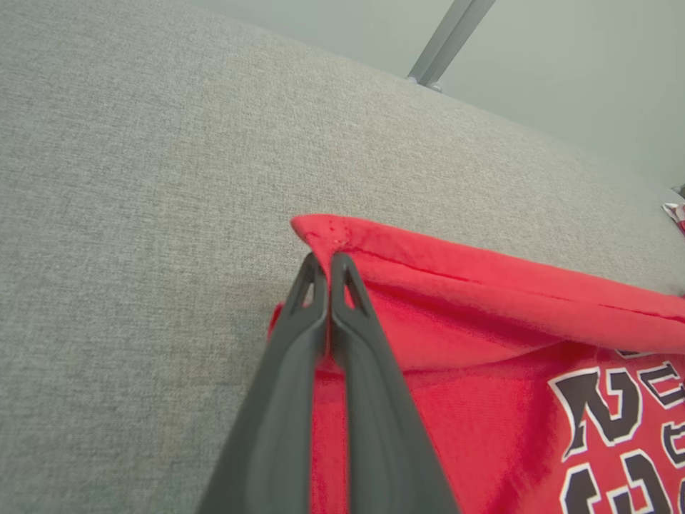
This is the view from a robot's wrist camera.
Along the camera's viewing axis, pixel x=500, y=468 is 149 mm out.
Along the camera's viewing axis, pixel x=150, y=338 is 117 mm out.
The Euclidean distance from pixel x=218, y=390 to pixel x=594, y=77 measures 818 mm.
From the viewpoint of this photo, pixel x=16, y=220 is 116 mm away.
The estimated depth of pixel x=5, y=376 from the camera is 95 mm.
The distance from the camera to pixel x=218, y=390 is 120 mm.
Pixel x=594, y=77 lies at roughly 644 mm from the camera.
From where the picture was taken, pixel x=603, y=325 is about 186 mm away.
